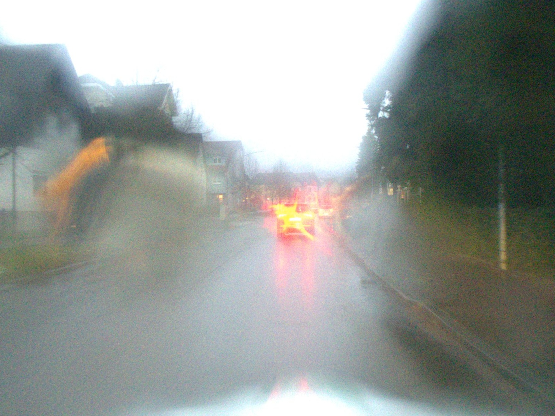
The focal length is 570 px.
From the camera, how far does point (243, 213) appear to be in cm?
5930

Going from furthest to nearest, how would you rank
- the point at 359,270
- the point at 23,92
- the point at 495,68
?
the point at 23,92 > the point at 359,270 > the point at 495,68

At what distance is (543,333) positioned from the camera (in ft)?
20.6

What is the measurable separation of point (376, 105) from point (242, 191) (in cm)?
5160

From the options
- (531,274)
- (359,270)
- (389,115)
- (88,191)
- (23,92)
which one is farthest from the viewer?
(88,191)

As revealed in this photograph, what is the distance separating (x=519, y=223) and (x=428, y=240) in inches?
285

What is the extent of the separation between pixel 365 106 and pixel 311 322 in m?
12.9

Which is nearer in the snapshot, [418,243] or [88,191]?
[418,243]

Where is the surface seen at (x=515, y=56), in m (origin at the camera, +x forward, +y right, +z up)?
(7.56, 3.16, 1.91)

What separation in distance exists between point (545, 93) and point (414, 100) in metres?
7.72

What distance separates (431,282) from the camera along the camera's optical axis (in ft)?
35.9

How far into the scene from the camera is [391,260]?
1463cm

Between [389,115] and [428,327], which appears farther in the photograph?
[389,115]

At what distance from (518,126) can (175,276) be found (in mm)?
7540

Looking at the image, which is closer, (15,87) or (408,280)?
(408,280)

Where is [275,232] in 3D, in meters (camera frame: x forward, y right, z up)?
(26.60, -0.09, -1.08)

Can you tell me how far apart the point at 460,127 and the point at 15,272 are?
408 inches

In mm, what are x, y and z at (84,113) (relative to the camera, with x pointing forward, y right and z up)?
(31367, -10533, 4927)

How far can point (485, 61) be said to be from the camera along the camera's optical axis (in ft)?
26.9

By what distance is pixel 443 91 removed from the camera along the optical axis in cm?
1350

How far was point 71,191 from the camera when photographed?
36.8 m

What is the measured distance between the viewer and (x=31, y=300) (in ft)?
31.1

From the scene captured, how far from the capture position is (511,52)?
753 cm
